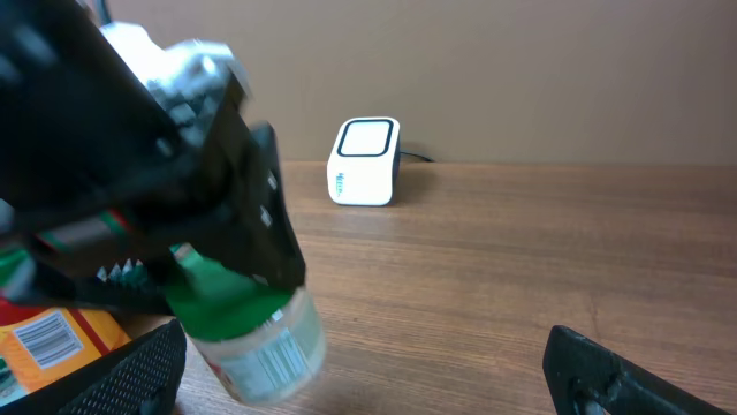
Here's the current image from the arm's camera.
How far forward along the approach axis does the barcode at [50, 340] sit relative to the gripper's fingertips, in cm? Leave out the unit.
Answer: 10.1
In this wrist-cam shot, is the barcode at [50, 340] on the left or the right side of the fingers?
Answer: left
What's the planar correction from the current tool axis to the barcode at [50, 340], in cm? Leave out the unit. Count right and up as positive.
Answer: [-19.6, -10.0]
